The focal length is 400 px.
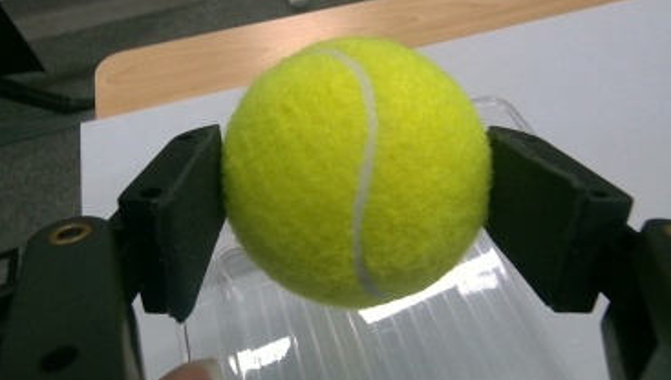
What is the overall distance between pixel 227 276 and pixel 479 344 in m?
0.132

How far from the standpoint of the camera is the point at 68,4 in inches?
57.39

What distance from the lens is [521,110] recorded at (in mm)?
283

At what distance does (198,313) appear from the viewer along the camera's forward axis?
0.199 meters

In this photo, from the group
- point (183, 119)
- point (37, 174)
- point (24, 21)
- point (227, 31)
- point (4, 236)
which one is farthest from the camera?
point (24, 21)

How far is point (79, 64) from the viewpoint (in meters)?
1.298

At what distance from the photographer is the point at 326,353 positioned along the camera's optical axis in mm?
190

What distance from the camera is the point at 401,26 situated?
1.212 feet

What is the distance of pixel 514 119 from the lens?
0.278 meters

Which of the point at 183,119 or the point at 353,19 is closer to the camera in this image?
the point at 183,119

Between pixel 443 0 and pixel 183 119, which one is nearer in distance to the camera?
pixel 183 119

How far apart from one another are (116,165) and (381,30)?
0.252 meters

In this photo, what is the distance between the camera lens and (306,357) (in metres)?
0.189

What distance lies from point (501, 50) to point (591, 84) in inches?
2.77

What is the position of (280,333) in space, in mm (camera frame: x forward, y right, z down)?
(194, -27, 70)

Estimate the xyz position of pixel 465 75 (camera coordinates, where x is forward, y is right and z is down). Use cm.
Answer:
(30.2, 9.8, -8.7)

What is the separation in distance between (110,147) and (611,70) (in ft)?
1.236

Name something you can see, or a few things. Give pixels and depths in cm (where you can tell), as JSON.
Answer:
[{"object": "ball", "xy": [355, 168]}, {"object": "tray", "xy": [415, 353], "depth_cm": 19.2}]
